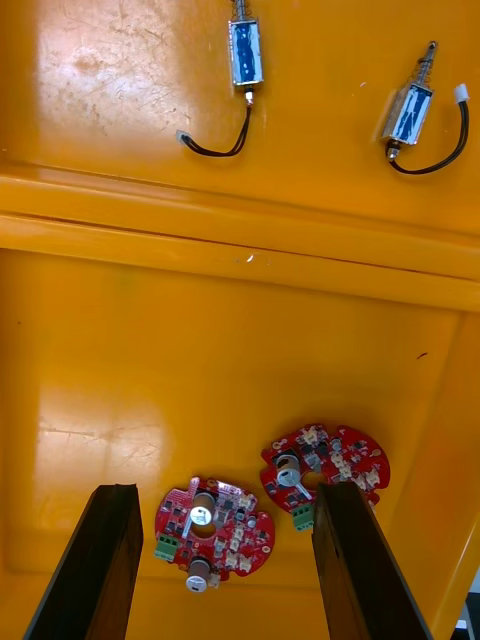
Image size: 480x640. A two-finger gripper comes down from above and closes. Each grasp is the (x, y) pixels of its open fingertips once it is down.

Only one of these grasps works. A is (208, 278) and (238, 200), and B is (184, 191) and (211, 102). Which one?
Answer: B

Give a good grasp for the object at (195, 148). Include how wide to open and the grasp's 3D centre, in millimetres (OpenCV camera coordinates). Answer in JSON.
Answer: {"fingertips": [[208, 179], [213, 125]], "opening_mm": 28, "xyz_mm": [-11, -87, 218]}

